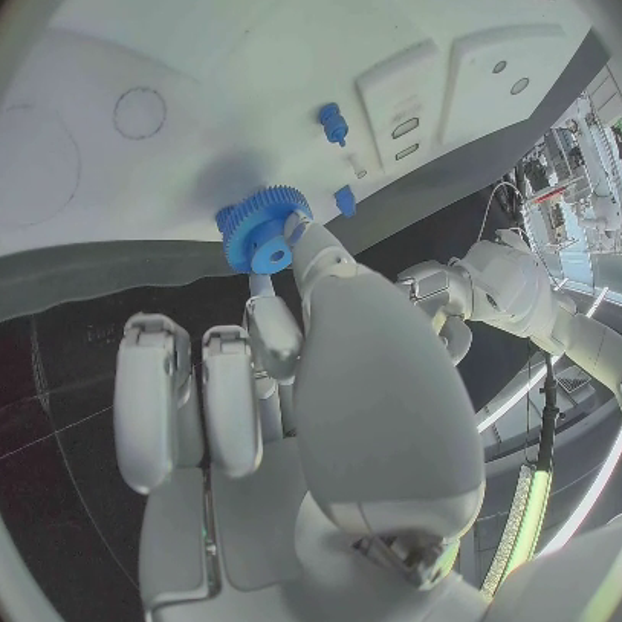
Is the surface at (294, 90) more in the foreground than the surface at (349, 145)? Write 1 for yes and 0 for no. 1
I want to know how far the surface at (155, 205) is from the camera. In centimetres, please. About 10.9 cm
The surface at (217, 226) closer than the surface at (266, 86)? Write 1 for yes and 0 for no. 0
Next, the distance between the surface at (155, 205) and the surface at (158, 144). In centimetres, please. About 4.4 cm
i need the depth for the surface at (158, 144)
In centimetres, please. About 7.5 cm
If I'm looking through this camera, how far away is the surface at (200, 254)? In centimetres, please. About 21.4 cm
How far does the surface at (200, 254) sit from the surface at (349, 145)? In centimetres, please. About 17.9 cm
